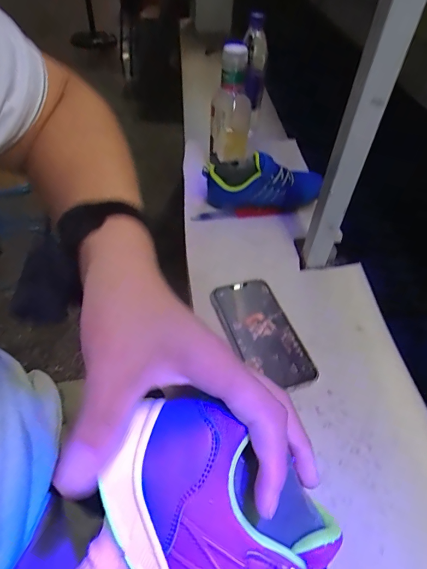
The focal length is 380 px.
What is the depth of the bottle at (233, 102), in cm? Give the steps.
Edges: (230, 42), (230, 162)
True size ≈ 21.7 cm
Apparent size = 162 - 42 = 120 px
Distance from the camera = focal length × true size / apparent size = 380 × 21.7 / 120 = 68.7 cm
